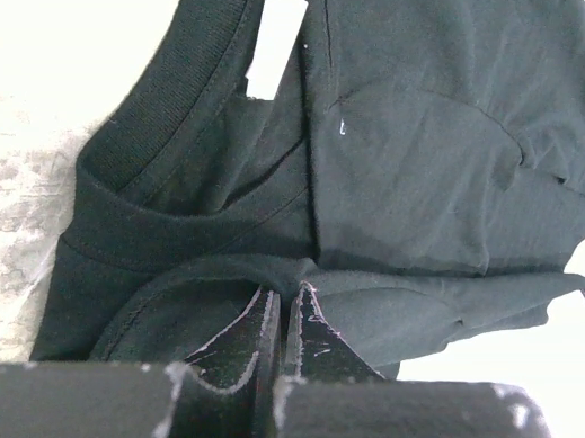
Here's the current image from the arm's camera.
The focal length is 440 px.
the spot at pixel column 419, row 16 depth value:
198 millimeters
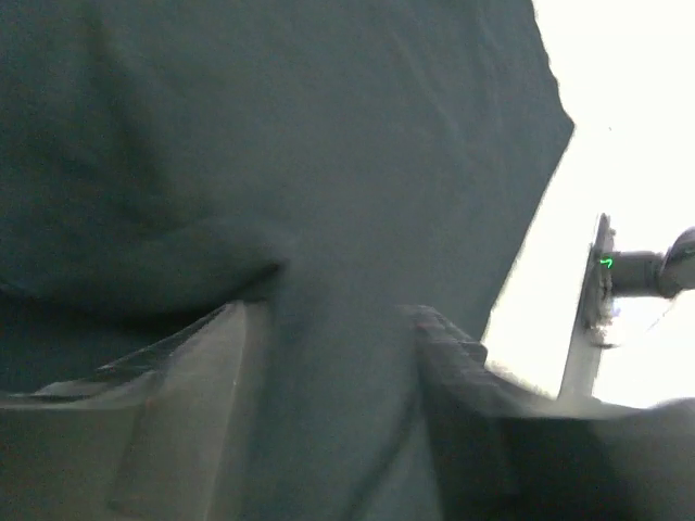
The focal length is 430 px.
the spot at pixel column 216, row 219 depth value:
188 millimeters
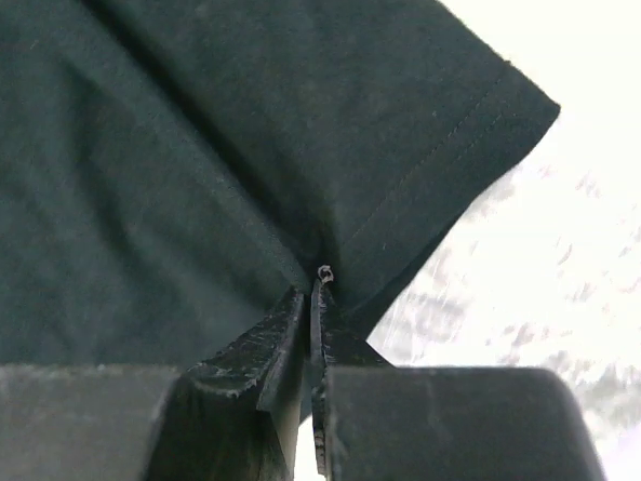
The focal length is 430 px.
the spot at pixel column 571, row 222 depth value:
146 millimeters
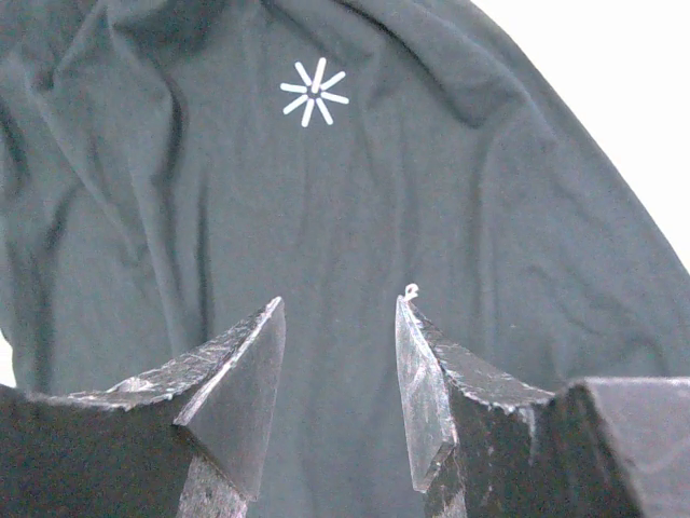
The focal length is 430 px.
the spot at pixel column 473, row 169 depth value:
308 millimeters
